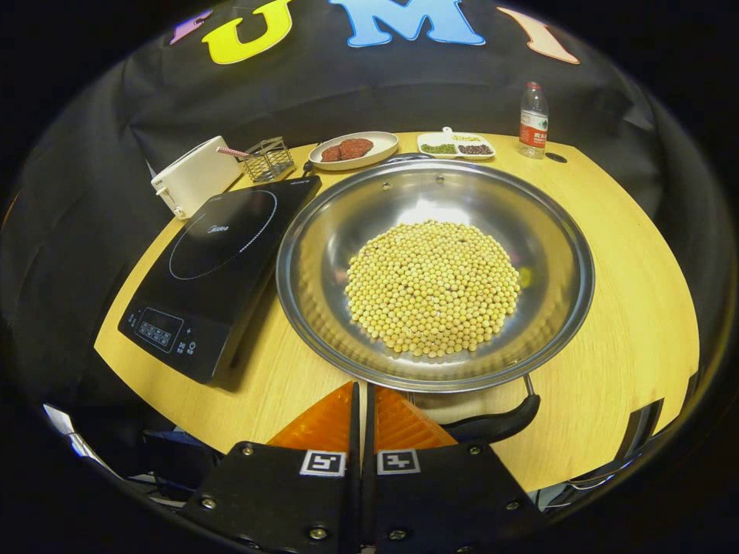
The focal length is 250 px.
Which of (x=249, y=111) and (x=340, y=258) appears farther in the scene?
(x=249, y=111)

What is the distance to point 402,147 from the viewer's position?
1.614ft

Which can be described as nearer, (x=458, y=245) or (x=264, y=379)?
(x=264, y=379)

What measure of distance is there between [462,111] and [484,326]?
2.048 ft

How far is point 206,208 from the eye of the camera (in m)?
0.38

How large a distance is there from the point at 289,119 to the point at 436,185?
0.58 m

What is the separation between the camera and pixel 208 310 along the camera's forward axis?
220mm

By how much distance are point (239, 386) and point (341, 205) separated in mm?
247

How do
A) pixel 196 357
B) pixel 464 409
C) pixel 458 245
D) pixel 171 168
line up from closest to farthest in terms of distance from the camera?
pixel 464 409 < pixel 196 357 < pixel 458 245 < pixel 171 168

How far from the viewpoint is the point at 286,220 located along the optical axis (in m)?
0.29

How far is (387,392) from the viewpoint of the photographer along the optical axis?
0.418ft

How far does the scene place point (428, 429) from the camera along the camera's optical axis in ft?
0.28

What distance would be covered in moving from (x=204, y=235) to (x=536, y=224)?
441mm

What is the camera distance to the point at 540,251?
199 mm

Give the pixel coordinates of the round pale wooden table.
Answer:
[625,323]

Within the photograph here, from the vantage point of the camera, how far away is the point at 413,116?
518mm

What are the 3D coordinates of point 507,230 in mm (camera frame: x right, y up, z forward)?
(150, 58, 233)

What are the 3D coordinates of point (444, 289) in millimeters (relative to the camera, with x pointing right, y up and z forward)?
(69, -13, 218)
